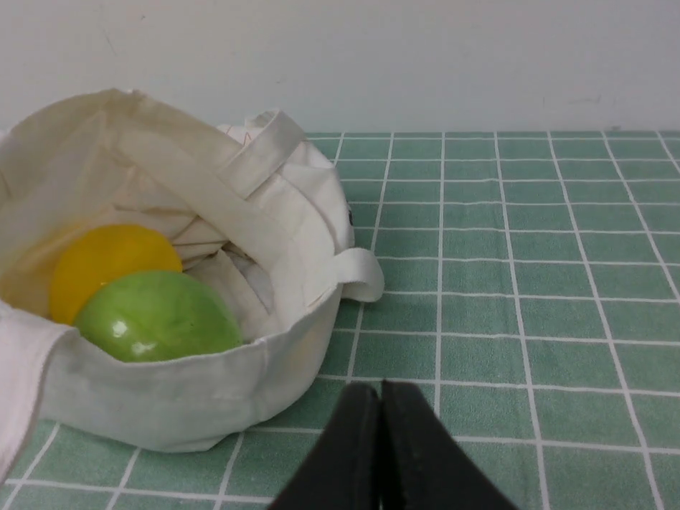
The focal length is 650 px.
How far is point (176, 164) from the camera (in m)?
0.374
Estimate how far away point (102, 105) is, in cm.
34.2
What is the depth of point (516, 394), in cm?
31.8
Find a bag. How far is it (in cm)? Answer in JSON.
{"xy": [110, 159], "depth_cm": 35.5}
